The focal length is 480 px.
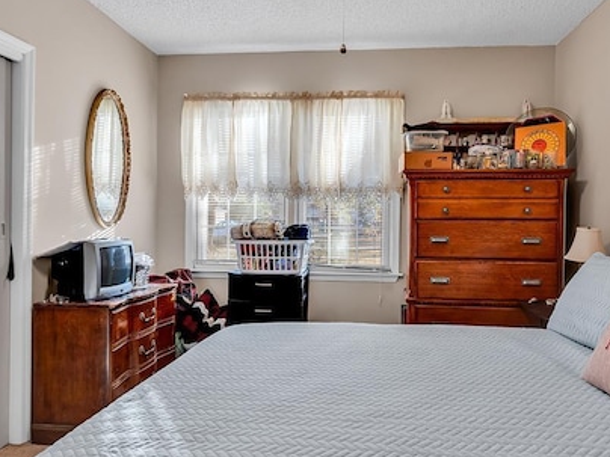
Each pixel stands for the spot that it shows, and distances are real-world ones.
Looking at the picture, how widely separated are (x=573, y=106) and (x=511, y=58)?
64 cm

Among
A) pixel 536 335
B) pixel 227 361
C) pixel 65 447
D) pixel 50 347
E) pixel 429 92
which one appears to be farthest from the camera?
pixel 429 92

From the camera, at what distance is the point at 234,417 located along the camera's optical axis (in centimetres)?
124

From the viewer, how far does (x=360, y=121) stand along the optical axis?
12.9 ft

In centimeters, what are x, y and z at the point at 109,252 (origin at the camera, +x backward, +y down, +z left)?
(-290, 14, 114)

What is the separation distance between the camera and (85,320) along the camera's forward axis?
8.89ft

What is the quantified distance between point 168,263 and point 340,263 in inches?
58.9

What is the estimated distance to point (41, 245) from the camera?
2.81 m

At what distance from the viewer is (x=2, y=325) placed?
2.66 m

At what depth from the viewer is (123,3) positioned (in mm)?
3186

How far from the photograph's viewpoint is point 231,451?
1.06 metres

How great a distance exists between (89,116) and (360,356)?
8.19 feet

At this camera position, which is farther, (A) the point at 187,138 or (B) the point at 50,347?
(A) the point at 187,138

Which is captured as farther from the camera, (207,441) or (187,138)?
(187,138)

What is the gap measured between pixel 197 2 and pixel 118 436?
2.78 metres

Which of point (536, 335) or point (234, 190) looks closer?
point (536, 335)

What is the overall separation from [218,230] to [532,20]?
2896 mm

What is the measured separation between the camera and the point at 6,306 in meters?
2.69

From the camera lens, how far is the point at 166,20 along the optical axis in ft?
11.3

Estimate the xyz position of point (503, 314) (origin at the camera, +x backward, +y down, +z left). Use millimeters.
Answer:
(-3063, 552, -1279)

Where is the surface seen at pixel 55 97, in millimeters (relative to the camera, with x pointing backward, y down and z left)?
(-2889, -769, 1455)

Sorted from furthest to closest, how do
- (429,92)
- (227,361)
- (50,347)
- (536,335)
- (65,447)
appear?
(429,92) > (50,347) > (536,335) > (227,361) > (65,447)

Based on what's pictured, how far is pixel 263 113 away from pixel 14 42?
190cm
